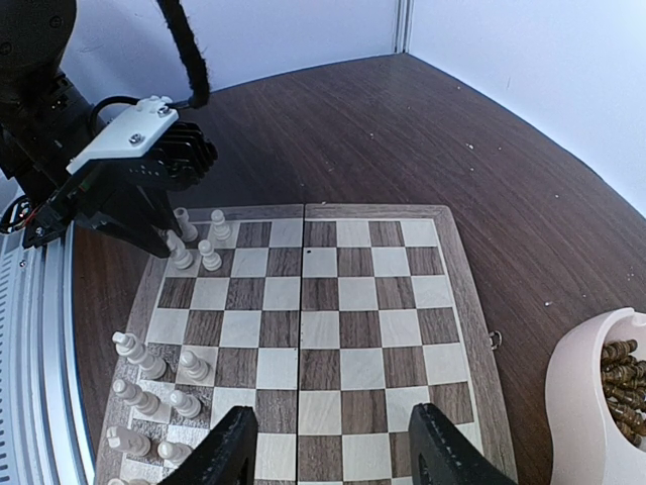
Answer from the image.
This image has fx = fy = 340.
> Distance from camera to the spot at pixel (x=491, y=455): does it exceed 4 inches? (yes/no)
Yes
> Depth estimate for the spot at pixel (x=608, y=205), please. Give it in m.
I'd estimate 0.370 metres.
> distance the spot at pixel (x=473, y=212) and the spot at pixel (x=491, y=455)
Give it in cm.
Looks like 25.3 centimetres.
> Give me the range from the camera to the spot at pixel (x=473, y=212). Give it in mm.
Depth: 355 millimetres.
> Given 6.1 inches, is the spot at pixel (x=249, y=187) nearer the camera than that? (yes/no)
No
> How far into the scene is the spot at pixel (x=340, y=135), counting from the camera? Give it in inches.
Roughly 17.8 inches.
